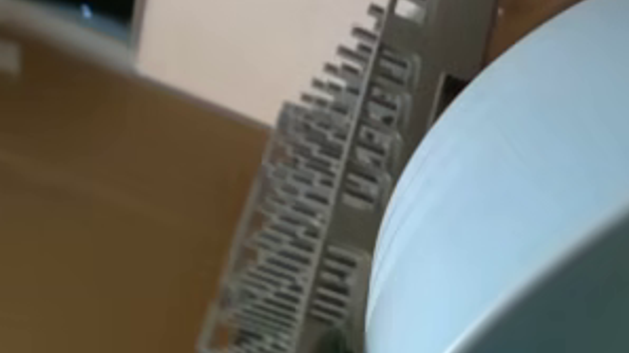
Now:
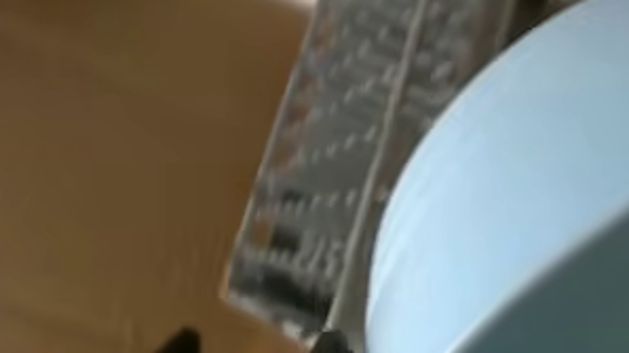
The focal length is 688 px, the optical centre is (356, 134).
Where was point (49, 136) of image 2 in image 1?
[19, 252]
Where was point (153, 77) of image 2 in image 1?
[122, 194]
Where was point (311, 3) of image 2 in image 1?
[271, 122]
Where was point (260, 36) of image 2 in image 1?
[225, 155]
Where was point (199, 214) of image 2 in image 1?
[164, 327]
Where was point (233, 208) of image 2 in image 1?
[198, 320]
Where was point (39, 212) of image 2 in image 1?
[4, 328]
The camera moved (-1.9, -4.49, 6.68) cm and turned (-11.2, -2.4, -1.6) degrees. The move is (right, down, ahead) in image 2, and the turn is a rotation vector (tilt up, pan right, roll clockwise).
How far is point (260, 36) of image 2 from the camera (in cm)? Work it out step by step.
Match in image 1: (225, 155)
Lens distortion: small
Without the rotation = (225, 155) rotated by (11.2, 2.4, 1.6) degrees = (254, 16)
Disparity in y = 16 - 36 = -20 px
Pixels from centre = 16 - 134 = -118 px
Depth = (focal length * move down - pixels from centre * move ahead) / disparity = (688 * (-4.49) - (-118) * 6.68) / (-20) = (-3089.12 - (-788.24)) / (-20) = -2300.88 / (-20) = 115.0 cm
